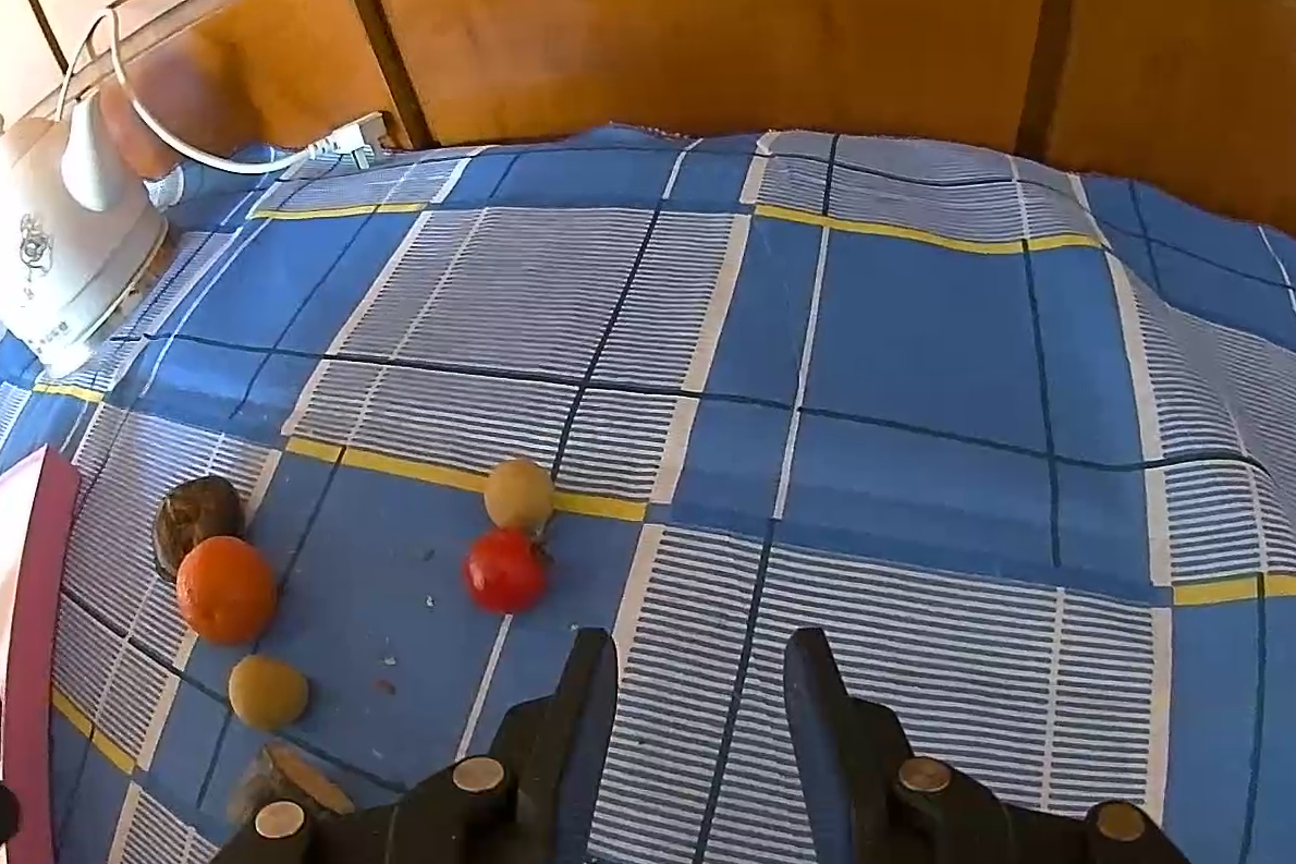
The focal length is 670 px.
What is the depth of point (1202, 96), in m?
0.246
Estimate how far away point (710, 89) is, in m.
0.333
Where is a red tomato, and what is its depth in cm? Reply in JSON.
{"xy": [504, 570], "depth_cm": 19.3}
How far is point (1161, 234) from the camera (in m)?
0.272
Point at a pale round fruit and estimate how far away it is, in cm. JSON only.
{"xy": [268, 693], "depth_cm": 17.4}
